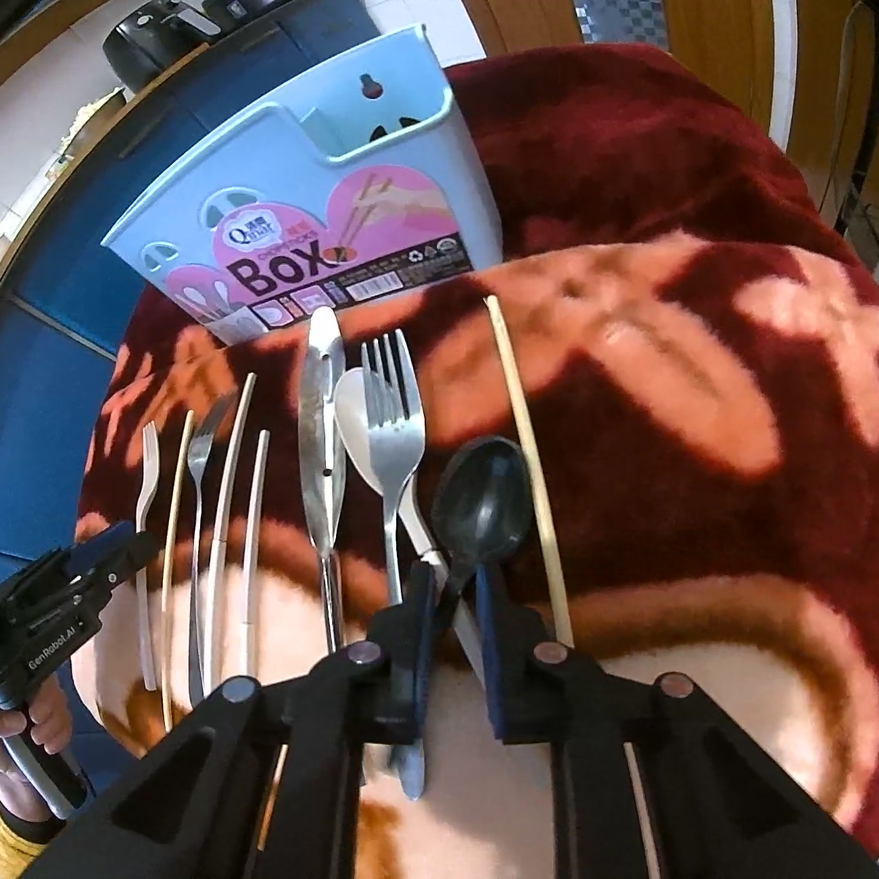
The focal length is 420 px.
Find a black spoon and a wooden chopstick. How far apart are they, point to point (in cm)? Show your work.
Black spoon: at (483, 508), depth ≈ 12.9 cm
Wooden chopstick: at (554, 572), depth ≈ 12.0 cm
Offset across the image ≈ 2.8 cm
Depth offset = 12.9 - 12.0 = 0.9 cm
Total distance = sqrt(offset across the image^2 + depth offset^2) = sqrt(2.8^2 + 0.9^2) = 2.9 cm
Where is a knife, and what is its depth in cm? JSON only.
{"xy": [321, 449], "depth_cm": 16.1}
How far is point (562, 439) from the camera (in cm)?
13.5
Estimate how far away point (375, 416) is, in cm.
15.2
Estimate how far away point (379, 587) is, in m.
0.14
